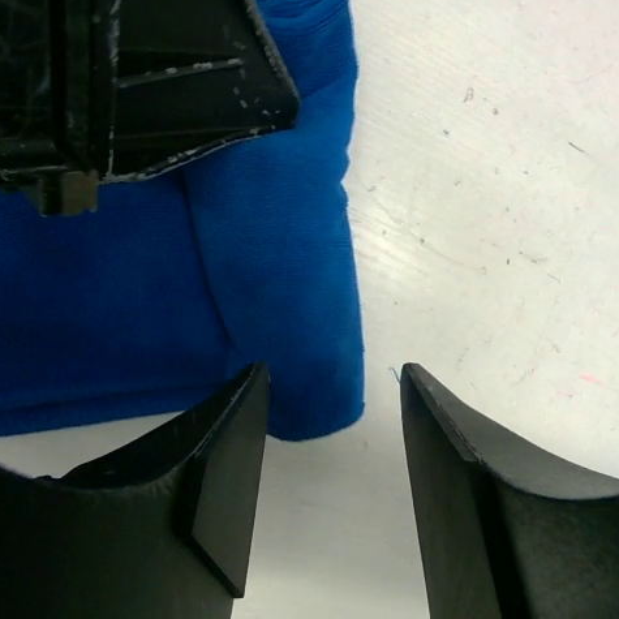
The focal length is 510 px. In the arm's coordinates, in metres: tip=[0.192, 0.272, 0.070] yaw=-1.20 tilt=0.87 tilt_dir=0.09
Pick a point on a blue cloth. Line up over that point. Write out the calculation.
Blue cloth: at (211, 267)
Going straight down, the gripper lands at: (313, 365)
Gap right in the picture ≈ -0.031 m
Gap up in the picture ≈ 0.033 m
Picture right, in the arm's axes = (cos(yaw), sin(yaw)) = (cos(-1.20), sin(-1.20)) = (0.362, -0.932)
Picture up, in the arm's axes = (-sin(yaw), cos(yaw)) = (0.932, 0.362)
Move = gap right × picture right + gap up × picture up = -0.031 × (0.362, -0.932) + 0.033 × (0.932, 0.362) = (0.020, 0.041) m
Goal = tip + move = (0.192, 0.272) + (0.020, 0.041) = (0.212, 0.313) m
Length of the move = √(0.020² + 0.041²) = 0.046 m
Already lined up (within 0.02 m)? 0.046 ≥ 0.02, so no
